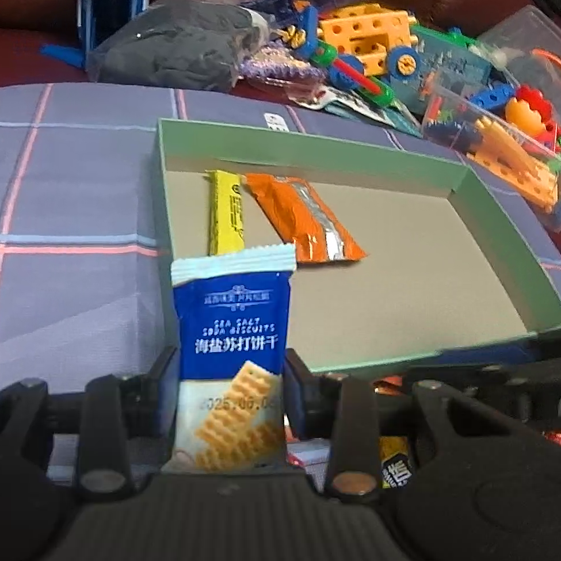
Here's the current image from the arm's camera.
Input: What's the z-distance of the blue sea-salt cracker packet at x=230, y=298 from the camera?
Output: 14.6 cm from the camera.
Input: The blue sea-salt cracker packet at x=230, y=298 less wide than 8.8 cm?
Output: yep
